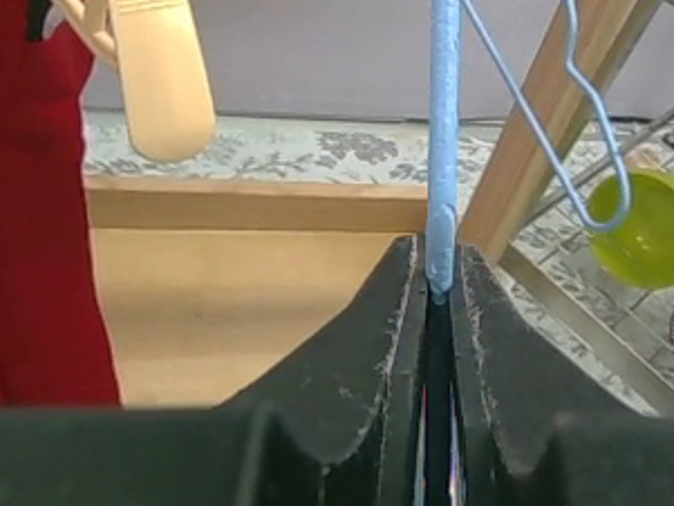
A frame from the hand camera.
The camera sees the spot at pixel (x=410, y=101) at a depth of 92.3 cm.
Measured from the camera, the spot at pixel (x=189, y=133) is 27.0 cm away.
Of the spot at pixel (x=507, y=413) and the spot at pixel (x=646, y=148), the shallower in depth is the spot at pixel (x=507, y=413).
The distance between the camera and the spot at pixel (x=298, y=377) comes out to 9.2 cm.
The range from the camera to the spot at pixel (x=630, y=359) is 68.9 cm.
